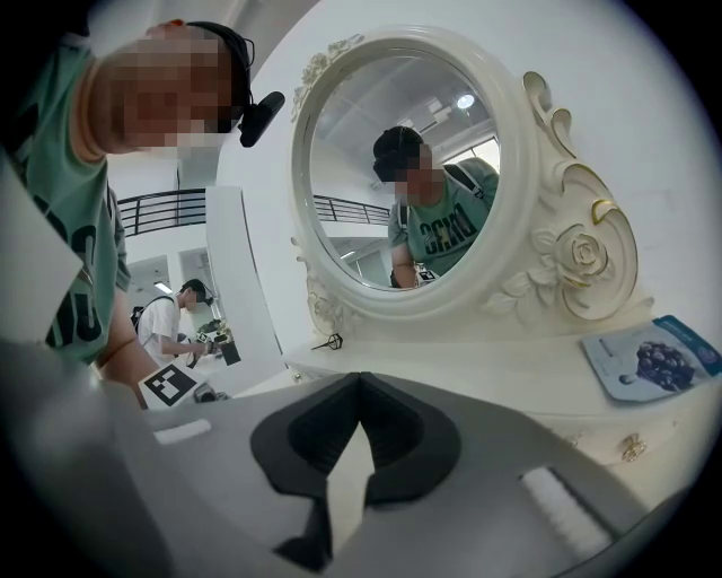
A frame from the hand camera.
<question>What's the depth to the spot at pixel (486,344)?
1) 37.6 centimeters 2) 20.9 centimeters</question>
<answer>2</answer>
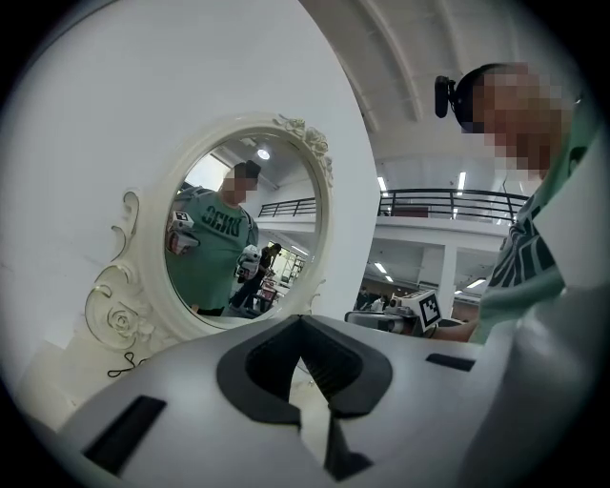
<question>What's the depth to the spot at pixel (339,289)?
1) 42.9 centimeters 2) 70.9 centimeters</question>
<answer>2</answer>
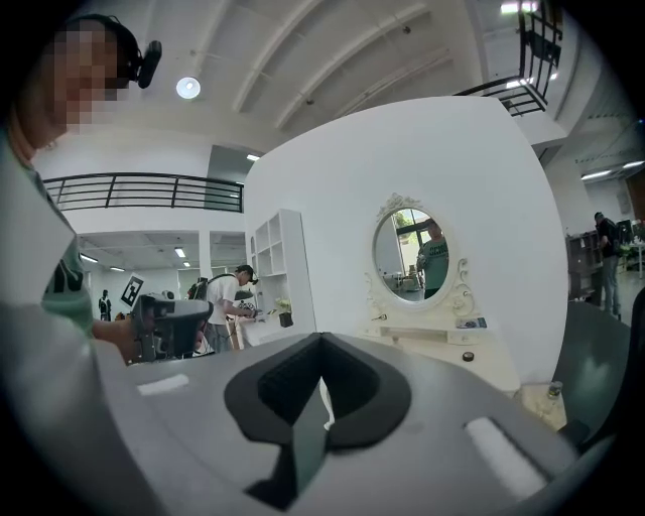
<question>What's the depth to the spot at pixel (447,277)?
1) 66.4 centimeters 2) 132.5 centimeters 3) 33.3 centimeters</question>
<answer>1</answer>
